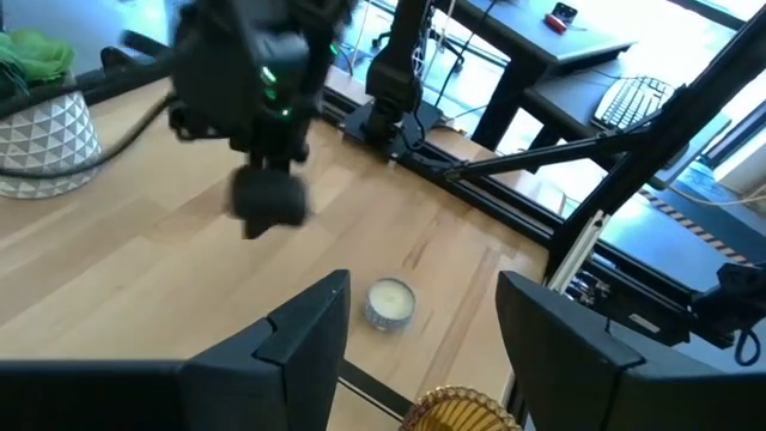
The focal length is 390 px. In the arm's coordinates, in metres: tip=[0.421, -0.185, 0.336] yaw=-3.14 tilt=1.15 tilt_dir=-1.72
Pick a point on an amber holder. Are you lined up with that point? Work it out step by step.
Amber holder: at (461, 412)
Spot straight below the gripper: below the picture
Error right in the picture ≈ 0.066 m
Error up in the picture ≈ 0.006 m
Picture right, in the arm's axes = (cos(yaw), sin(yaw)) = (cos(-3.14), sin(-3.14)) = (-1.000, -0.002)
Picture up, in the arm's axes = (-sin(yaw), cos(yaw)) = (0.002, -1.000)
Move = error right × picture right + error up × picture up = 0.066 × (-1.000, -0.002) + 0.006 × (0.002, -1.000) = (-0.066, -0.006) m
Target = tip + move = (0.421, -0.185) + (-0.066, -0.006) = (0.355, -0.191) m
Distance to move = √((-0.066)² + (-0.006)²) = 0.066 m
Lined up (within 0.02 m)? 0.066 ≥ 0.02, so no
